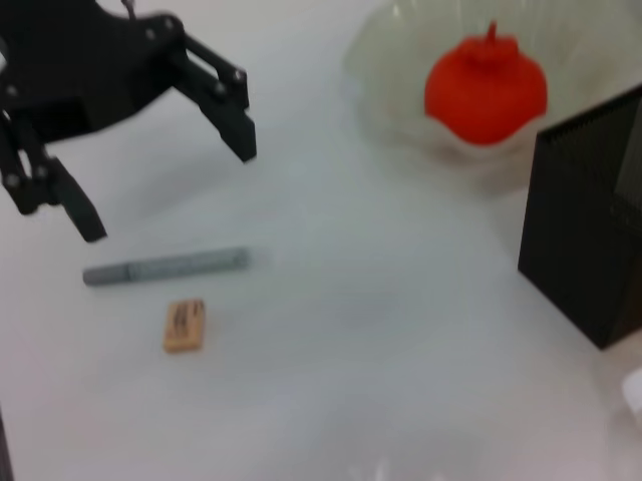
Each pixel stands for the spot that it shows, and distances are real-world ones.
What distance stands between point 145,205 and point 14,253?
101 millimetres

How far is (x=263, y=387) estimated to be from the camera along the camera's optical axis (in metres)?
0.352

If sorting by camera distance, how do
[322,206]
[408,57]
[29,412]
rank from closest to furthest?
[29,412] < [322,206] < [408,57]

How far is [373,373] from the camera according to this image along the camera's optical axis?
13.65 inches

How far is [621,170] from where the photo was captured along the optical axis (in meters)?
0.344

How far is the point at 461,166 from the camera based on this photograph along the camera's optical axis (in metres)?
0.448

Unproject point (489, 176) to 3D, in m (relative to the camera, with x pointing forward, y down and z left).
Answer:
(0.438, -0.047, -0.116)

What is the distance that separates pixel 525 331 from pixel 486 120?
0.510ft

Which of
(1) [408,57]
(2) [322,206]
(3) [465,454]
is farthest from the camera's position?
(1) [408,57]

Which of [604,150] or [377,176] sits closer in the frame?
[604,150]

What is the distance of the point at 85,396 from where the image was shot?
1.201 ft

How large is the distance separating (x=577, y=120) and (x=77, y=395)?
31.9 cm

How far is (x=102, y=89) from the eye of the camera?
273 mm

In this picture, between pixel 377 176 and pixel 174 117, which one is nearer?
pixel 377 176

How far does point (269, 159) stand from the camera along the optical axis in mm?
488

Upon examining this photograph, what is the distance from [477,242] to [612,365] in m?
0.110

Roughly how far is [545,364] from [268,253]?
191mm

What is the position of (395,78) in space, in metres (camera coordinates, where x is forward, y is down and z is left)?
(0.497, -0.133, -0.055)

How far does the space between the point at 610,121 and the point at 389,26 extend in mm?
245

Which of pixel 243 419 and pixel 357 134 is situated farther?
pixel 357 134

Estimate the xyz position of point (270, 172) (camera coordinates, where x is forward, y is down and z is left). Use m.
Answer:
(0.477, -0.054, 0.045)

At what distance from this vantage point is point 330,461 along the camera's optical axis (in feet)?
1.042

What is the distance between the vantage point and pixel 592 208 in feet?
0.934
